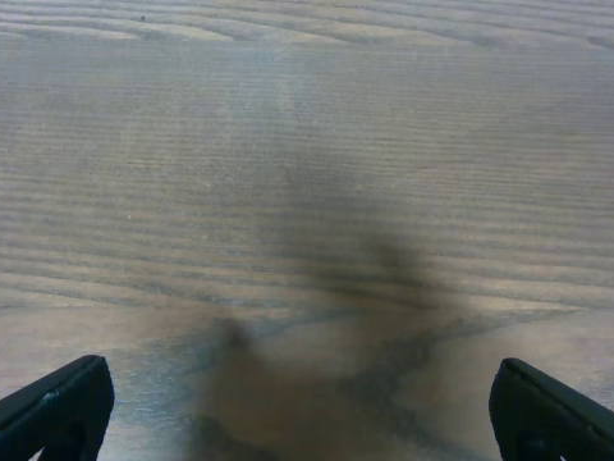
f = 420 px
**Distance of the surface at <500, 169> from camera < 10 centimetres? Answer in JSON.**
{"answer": false}

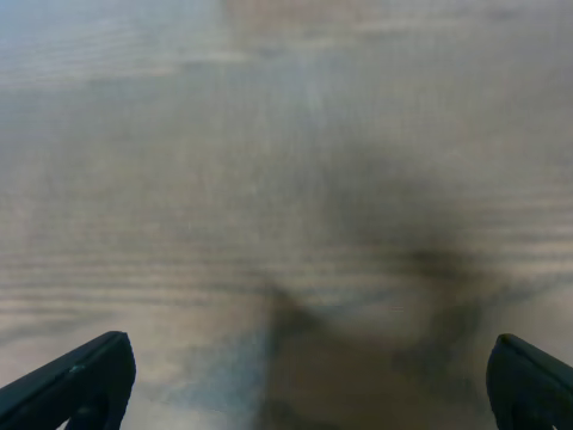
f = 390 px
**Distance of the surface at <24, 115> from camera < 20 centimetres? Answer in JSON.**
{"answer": false}

